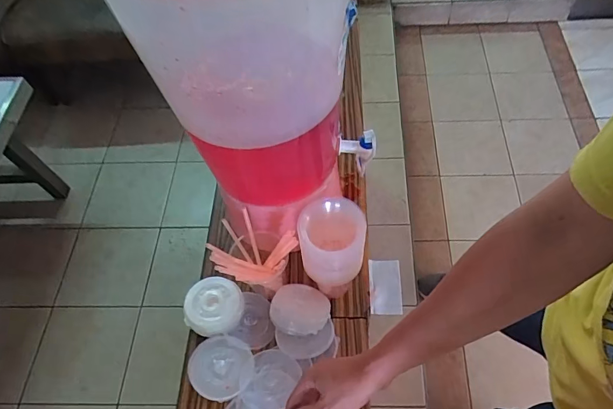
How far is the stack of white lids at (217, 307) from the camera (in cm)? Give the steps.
Endpoints: (183, 306), (244, 306)
True span ≈ 9.9 cm
Span in the image = 244 - 183 = 61 px
Focal length ≈ 410 px
Depth = focal length × true span / span in the image = 410 × 9.9 / 61 = 66.5 cm
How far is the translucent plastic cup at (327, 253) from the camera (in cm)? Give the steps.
Endpoints: (331, 197), (331, 298)
True span ≈ 14.0 cm
Span in the image = 298 - 197 = 101 px
Depth = focal length × true span / span in the image = 410 × 14.0 / 101 = 56.8 cm
